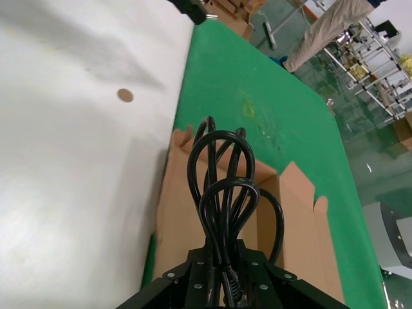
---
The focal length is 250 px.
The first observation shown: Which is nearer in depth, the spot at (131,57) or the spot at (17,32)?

spot at (17,32)

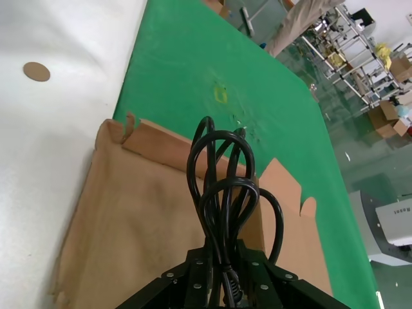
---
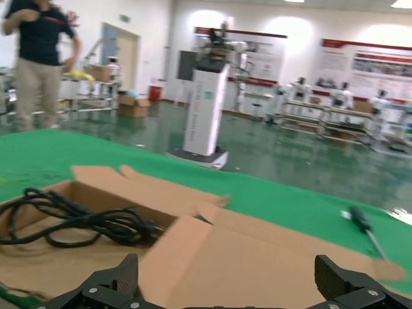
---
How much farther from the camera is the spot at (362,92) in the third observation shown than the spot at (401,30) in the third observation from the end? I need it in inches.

74.7

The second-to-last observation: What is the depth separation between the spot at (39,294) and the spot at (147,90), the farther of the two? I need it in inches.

6.7

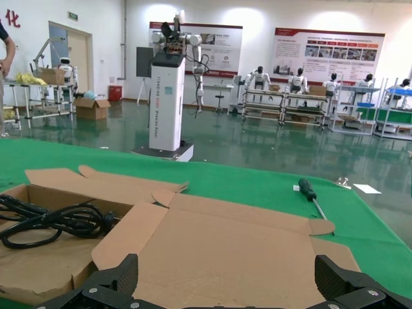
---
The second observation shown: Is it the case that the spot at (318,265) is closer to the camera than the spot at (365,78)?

yes

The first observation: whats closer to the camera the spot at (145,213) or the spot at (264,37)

spot at (145,213)

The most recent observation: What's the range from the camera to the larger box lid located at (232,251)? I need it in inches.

13.4

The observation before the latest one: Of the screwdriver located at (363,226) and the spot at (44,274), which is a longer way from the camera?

screwdriver located at (363,226)

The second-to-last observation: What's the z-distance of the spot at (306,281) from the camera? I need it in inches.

12.2

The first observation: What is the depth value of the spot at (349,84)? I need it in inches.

166.0

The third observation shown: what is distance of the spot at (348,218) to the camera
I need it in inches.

23.8

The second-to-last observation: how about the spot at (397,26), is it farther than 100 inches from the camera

yes

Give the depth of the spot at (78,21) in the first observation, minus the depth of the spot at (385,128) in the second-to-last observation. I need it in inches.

-207.8

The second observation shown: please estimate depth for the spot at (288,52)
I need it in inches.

144.6

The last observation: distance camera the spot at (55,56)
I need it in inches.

210.5

